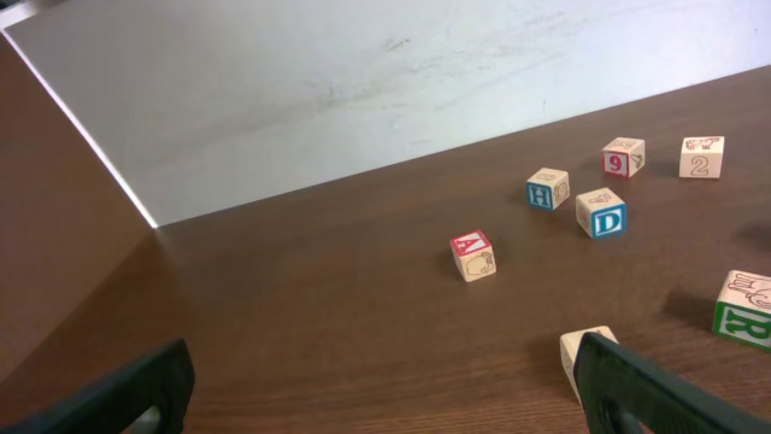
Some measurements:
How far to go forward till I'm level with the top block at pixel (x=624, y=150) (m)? 0.321 metres
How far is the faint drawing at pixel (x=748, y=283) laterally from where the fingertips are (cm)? right: 21.9 centimetres
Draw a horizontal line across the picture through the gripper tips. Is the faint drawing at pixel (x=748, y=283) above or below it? above
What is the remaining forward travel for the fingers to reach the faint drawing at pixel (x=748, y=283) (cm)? 12.2 centimetres
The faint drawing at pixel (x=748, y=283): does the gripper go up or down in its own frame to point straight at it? down
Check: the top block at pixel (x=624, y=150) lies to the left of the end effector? no
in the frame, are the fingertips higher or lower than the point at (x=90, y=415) higher
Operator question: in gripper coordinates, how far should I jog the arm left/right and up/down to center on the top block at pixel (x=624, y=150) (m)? right: 0.245 metres, then down: 0.041 metres
